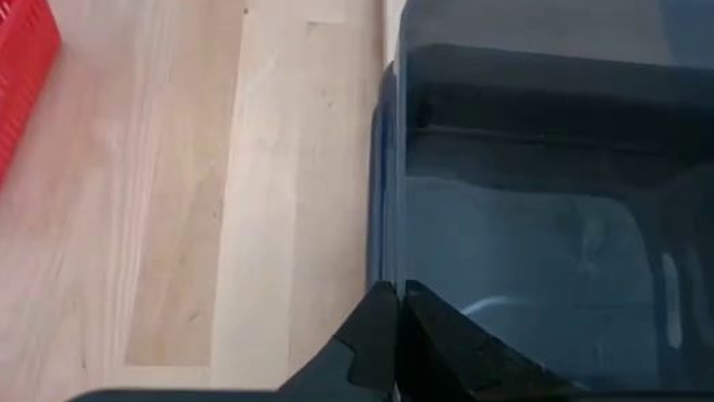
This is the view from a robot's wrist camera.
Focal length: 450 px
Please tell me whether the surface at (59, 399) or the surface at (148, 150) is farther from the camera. surface at (148, 150)
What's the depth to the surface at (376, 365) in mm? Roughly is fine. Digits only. 62
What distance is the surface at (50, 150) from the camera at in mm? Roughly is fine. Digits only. 286
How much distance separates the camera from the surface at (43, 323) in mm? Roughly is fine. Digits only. 249
